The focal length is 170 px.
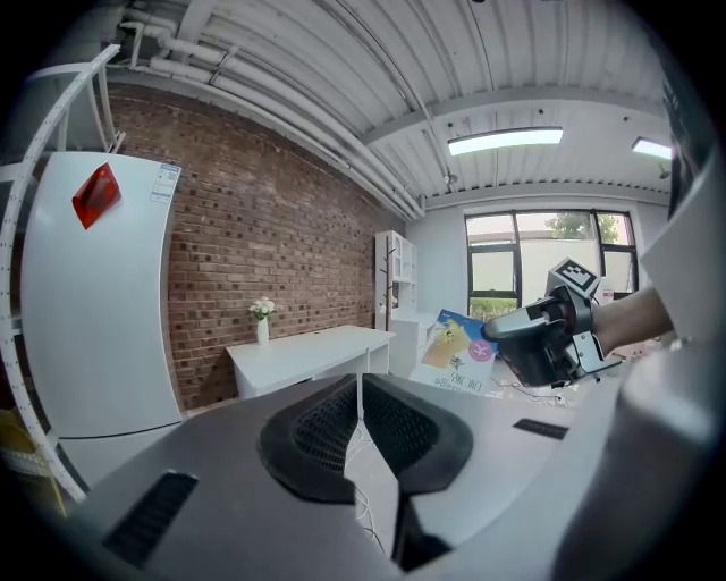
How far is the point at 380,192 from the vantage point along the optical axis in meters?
2.248

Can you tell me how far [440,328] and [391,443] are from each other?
178 mm

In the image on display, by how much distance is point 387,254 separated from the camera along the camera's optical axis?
185.7 cm

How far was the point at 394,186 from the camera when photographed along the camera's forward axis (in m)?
2.206

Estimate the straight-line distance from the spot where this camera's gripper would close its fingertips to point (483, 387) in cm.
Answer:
18.0

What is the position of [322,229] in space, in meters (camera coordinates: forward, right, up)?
(1.617, -0.360, 0.603)

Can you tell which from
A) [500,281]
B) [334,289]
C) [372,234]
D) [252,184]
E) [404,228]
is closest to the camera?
[252,184]

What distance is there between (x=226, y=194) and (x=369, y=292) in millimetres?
1854

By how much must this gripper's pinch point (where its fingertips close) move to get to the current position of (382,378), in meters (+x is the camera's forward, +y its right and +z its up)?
(-0.011, 0.007, -0.001)

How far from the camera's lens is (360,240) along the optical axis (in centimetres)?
212.2

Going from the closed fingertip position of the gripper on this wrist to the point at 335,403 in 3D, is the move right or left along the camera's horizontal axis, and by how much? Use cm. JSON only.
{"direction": "left", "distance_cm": 2.1}

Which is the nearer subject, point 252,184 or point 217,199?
point 217,199

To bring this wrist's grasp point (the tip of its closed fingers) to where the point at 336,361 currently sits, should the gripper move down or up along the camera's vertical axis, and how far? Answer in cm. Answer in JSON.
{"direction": "down", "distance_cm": 35.4}

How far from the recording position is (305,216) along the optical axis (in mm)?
1450

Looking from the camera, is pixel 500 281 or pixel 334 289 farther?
pixel 500 281

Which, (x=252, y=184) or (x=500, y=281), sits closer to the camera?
(x=252, y=184)

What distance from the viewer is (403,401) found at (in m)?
0.072

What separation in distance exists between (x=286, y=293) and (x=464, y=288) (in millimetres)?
2835

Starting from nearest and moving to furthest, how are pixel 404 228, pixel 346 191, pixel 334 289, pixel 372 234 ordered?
pixel 334 289 → pixel 346 191 → pixel 372 234 → pixel 404 228

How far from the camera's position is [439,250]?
3.012 m

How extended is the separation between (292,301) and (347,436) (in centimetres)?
138.5

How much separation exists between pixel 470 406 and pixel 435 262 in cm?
334.5

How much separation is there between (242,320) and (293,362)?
0.515m

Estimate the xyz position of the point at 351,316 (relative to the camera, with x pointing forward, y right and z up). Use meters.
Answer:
(1.980, -0.096, -0.294)

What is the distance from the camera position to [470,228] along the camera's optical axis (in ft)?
9.607

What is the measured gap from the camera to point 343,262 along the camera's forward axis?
186.4 cm

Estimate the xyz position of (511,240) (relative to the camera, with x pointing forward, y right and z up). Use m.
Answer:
(2.494, 2.805, 0.944)
